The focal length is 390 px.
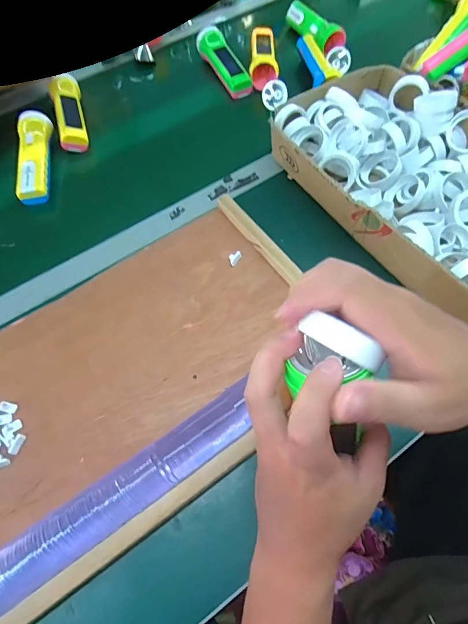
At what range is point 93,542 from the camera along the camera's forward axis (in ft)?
1.128

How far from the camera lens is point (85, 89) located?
0.789 meters

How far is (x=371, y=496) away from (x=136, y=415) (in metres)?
0.269

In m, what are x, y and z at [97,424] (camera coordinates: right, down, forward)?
(-0.148, 0.122, 0.419)

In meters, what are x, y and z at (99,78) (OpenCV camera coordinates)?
(-0.276, -0.479, 0.797)

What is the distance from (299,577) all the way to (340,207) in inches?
16.02

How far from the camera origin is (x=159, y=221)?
55.8 cm

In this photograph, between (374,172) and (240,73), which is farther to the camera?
(240,73)

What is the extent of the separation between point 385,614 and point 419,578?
0.174ft

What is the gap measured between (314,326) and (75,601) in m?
0.341

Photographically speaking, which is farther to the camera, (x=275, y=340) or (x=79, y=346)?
(x=79, y=346)

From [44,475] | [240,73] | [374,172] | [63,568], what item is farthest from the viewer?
[240,73]

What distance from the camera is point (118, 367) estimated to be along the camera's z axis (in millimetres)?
447

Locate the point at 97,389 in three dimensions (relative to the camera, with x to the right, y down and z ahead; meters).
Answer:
(-0.153, 0.087, 0.436)

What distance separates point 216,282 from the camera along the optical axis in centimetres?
50.1

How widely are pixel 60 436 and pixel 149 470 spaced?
4.77 inches

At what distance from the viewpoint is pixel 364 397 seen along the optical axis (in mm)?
189

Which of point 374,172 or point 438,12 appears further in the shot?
point 438,12

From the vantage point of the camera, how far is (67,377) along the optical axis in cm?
44.1

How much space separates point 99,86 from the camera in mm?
796

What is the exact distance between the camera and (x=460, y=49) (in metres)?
0.531

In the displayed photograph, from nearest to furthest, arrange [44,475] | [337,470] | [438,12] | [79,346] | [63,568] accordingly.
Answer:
[337,470] → [63,568] → [44,475] → [79,346] → [438,12]

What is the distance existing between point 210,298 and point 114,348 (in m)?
0.131
